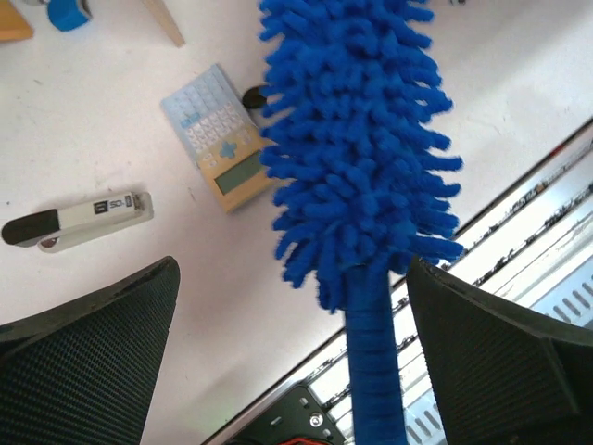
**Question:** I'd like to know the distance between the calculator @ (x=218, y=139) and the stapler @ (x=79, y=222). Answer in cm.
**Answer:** Best guess: 17.3 centimeters.

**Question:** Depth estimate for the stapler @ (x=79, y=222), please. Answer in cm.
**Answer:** About 38.6 centimeters from the camera.

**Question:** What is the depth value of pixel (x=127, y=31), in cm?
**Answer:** Looks like 47.0 centimeters.

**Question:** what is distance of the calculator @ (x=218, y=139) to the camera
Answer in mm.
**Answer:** 403 millimeters from the camera.

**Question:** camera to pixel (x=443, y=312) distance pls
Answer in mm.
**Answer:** Maybe 114 millimeters.

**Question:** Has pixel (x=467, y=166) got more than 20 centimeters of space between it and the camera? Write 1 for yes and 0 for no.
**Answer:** 1

